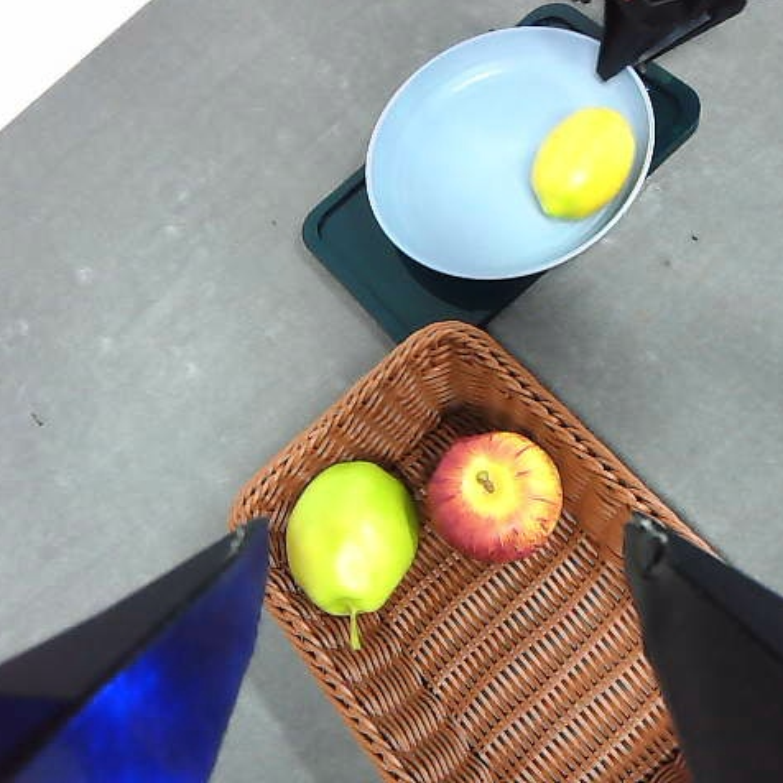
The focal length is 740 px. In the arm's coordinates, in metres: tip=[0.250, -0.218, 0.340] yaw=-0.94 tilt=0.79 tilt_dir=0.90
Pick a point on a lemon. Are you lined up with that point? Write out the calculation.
Lemon: pixel (584, 162)
Where the gripper would land if it went straight down: (600, 648)
Error right in the image ≈ 0.017 m (measured in the arm's xy plane; from this camera angle, the point appears left of the landing spot)
Error up in the image ≈ 0.297 m
Image right, in the arm's axes = (cos(yaw), sin(yaw)) = (cos(-0.94), sin(-0.94)) = (0.590, -0.808)
Image up, in the arm's axes = (-sin(yaw), cos(yaw)) = (0.808, 0.590)
Move = error right · image right + error up · image up = 0.017 · (0.590, -0.808) + 0.297 · (0.808, 0.590) = (0.250, 0.161) m
Target = tip + move = (0.250, -0.218) + (0.250, 0.161) = (0.500, -0.057) m
Length of the move = √(0.250² + 0.161²) = 0.297 m
Lined up (within 0.02 m)? 0.297 ≥ 0.02, so no
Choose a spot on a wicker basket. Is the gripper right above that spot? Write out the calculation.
Wicker basket: pixel (568, 685)
Where the gripper would land if it went straight down: (600, 648)
Error right in the image ≈ -0.019 m
Error up in the image ≈ -0.018 m
Image right, in the arm's axes = (cos(yaw), sin(yaw)) = (cos(-0.94), sin(-0.94)) = (0.590, -0.808)
Image up, in the arm's axes = (-sin(yaw), cos(yaw)) = (0.808, 0.590)
Move = error right · image right + error up · image up = -0.019 · (0.590, -0.808) + (-0.018) · (0.808, 0.590) = (-0.026, 0.005) m
Target = tip + move = (0.250, -0.218) + (-0.026, 0.005) = (0.224, -0.213) m
Length of the move = √((-0.026)² + 0.005²) = 0.026 m
Lined up (within 0.02 m)? 0.026 ≥ 0.02, so no
